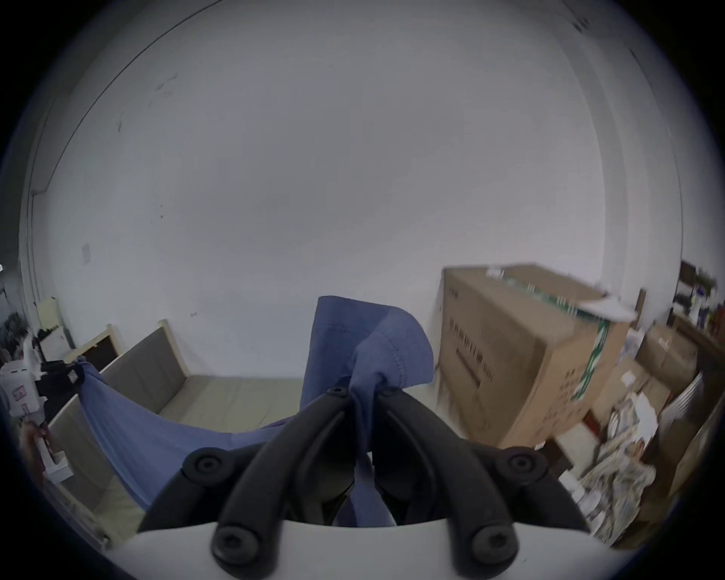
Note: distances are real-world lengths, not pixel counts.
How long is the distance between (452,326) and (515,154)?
2.908 ft

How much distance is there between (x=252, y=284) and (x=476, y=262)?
3.324 ft

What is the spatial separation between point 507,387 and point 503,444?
0.634 feet

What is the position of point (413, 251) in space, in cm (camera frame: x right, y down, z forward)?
(21.0, -16.0, 86.2)

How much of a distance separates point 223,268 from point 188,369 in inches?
31.00

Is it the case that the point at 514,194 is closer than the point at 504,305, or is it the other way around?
the point at 504,305

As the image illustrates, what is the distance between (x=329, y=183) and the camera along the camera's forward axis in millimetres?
764

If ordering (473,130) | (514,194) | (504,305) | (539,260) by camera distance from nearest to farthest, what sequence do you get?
(504,305) < (473,130) < (514,194) < (539,260)

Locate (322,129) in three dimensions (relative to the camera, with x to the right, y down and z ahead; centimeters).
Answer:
(-15.9, -64.2, 68.9)

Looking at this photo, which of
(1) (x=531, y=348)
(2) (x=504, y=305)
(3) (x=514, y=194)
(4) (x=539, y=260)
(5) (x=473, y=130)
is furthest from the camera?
(4) (x=539, y=260)

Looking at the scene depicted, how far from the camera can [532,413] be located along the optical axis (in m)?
0.385

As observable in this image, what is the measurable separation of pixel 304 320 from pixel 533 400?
89.9 cm

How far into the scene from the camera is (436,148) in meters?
0.723

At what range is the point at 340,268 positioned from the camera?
2.869 feet

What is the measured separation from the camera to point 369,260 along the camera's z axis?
0.868 meters

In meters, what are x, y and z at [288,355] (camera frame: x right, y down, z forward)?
(-0.367, 0.326, 0.995)

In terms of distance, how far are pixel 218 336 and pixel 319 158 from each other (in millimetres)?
996

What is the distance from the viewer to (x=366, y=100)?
2.132ft

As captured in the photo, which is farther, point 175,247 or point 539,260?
point 539,260

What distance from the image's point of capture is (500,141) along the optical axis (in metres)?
0.699

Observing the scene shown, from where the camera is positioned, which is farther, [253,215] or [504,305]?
[253,215]

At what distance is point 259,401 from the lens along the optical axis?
2.794 feet

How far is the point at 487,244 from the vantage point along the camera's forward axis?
857 millimetres
